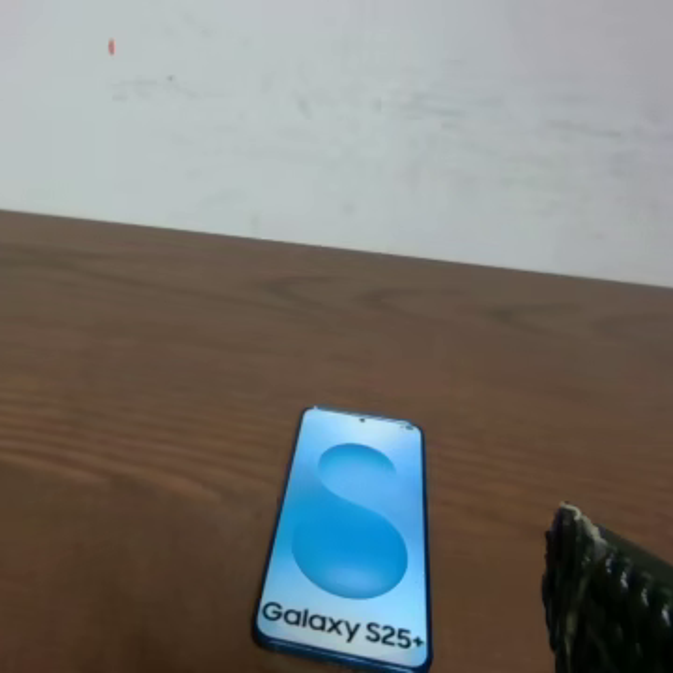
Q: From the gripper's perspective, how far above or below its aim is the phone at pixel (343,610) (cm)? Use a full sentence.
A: On the wrist cam picture, the phone is away from where the fingers aim, vertically, by 14.9cm down.
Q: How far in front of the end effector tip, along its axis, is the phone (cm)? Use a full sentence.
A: The forward offset of the phone from the gripper's fingertips along the gripper's pointing direction is 11.2cm.
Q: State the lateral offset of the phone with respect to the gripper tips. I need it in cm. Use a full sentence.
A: With respect to the gripper tips, the lateral displacement of the phone is 3.4cm to the right.
